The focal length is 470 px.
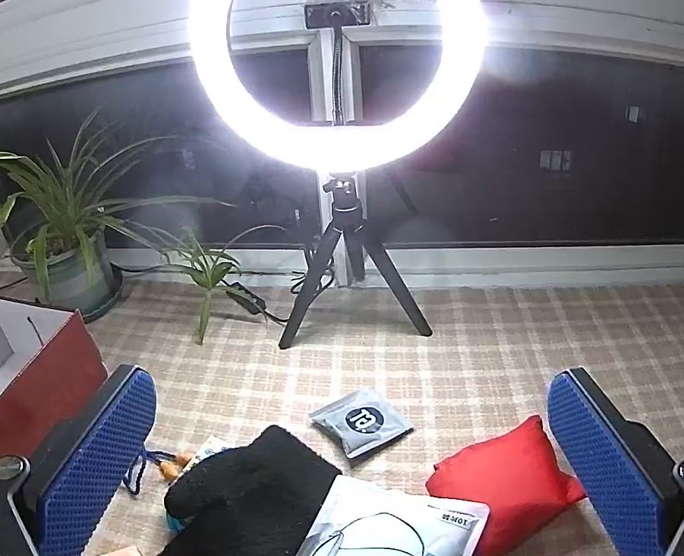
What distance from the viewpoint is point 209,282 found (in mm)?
576

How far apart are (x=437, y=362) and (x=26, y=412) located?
444 millimetres

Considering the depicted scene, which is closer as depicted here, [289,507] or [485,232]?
[289,507]

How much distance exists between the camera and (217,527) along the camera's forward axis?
1.044ft

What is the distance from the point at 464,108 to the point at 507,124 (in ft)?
0.204

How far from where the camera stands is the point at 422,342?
1.806 feet

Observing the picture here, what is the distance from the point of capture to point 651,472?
6.5 cm

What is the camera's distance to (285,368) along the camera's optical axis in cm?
52.5

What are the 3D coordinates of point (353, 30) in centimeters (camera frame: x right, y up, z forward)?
(1.2, 27.5, 47.3)

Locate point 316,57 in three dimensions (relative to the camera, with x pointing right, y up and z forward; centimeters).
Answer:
(-2.9, 25.0, 49.2)

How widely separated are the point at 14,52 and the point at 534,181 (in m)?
0.771

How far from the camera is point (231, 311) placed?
62.0 centimetres

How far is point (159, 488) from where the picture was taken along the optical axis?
0.391 metres

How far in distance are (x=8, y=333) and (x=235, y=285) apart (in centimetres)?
34.0

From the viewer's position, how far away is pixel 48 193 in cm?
54.7

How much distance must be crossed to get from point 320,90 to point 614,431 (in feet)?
1.676

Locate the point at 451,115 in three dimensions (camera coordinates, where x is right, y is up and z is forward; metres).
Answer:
(0.098, 0.144, 0.395)

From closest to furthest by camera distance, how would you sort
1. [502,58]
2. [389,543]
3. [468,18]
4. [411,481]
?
[389,543]
[468,18]
[411,481]
[502,58]

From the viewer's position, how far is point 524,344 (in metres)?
0.528

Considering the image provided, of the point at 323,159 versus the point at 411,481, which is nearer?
the point at 411,481

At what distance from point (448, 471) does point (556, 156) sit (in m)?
0.441

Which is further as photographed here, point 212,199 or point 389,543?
point 212,199

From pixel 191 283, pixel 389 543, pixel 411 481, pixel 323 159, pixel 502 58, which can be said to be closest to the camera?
pixel 389 543
